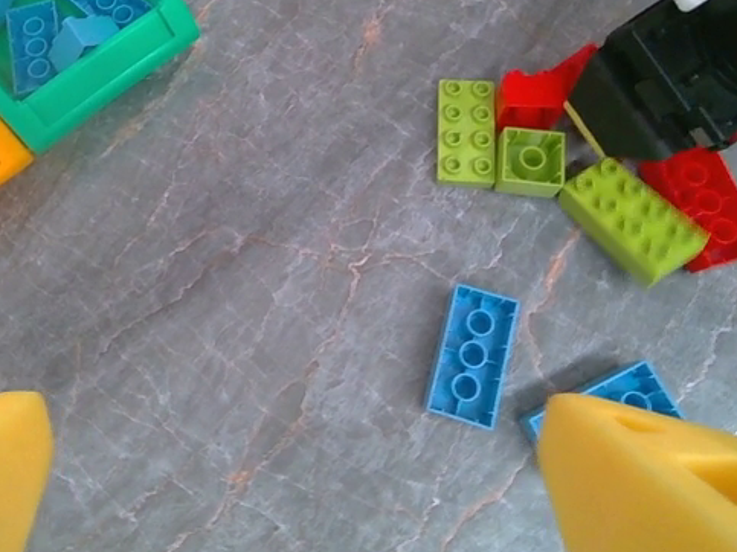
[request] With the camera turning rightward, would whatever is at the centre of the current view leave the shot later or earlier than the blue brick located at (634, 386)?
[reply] Earlier
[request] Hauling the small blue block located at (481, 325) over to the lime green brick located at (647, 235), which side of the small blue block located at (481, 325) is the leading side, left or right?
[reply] Right
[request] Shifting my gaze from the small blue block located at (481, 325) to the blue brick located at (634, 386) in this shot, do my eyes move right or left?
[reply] Right
